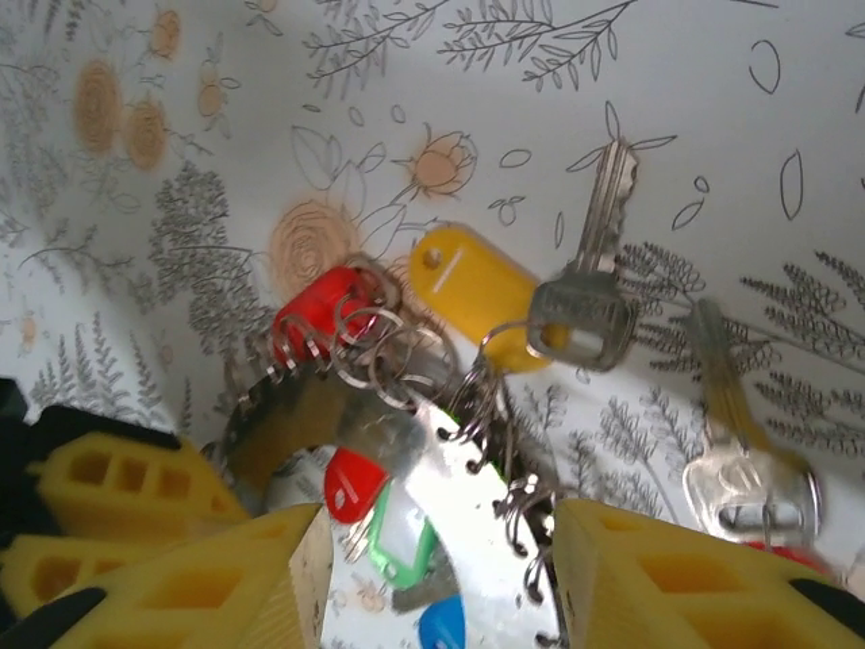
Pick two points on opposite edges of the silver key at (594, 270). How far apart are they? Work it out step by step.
Actual size: about 5.2 cm
Endpoints: (569, 362), (628, 147)
Apparent size = sqrt((628 - 569)^2 + (362 - 147)^2) = 223 px
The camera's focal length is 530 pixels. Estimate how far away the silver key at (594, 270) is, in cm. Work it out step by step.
Distance = focal length * actual size / apparent size = 530 * 5.2 / 223 = 12.4 cm
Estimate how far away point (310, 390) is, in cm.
16.3
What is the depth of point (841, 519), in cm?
10.5
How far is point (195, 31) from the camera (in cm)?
19.5
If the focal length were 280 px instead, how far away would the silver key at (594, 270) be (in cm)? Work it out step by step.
Distance = focal length * actual size / apparent size = 280 * 5.2 / 223 = 6.5 cm
